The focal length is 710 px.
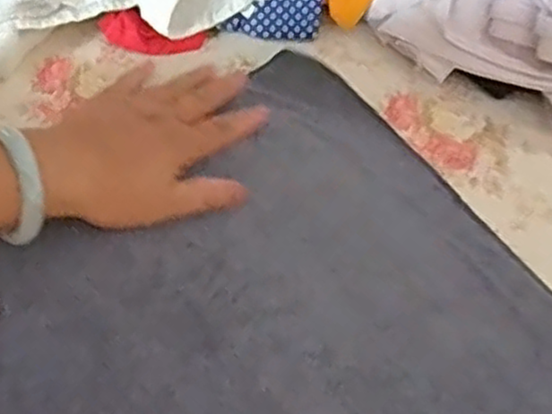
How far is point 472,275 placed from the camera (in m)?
0.49

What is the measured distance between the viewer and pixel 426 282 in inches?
18.71

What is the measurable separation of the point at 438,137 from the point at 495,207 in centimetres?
6.5

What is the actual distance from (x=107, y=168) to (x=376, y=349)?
0.619 ft

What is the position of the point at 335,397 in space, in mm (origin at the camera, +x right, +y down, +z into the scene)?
(29, 103, 427)

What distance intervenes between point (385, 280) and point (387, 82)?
0.589 feet

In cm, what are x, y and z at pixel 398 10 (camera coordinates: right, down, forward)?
(9.6, -16.0, 59.5)

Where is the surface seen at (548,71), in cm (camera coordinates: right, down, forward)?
(19.8, -10.5, 58.2)

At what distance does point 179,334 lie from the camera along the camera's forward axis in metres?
0.43

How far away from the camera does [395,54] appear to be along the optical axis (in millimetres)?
599

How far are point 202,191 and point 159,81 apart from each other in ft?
0.32

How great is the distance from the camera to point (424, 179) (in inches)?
21.01

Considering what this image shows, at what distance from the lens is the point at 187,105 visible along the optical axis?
19.61 inches

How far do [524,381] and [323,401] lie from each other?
0.12m

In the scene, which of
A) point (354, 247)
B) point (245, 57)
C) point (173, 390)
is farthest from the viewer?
point (245, 57)

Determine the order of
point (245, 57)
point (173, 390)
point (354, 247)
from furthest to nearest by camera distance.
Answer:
point (245, 57)
point (354, 247)
point (173, 390)

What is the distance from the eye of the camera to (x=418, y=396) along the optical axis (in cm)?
43.7

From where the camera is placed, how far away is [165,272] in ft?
1.46

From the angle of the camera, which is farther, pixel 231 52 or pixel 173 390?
pixel 231 52

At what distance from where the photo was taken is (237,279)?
0.45m

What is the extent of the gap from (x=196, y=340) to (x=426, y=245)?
16.4 cm

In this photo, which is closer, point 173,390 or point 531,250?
point 173,390

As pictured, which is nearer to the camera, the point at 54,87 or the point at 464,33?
the point at 54,87
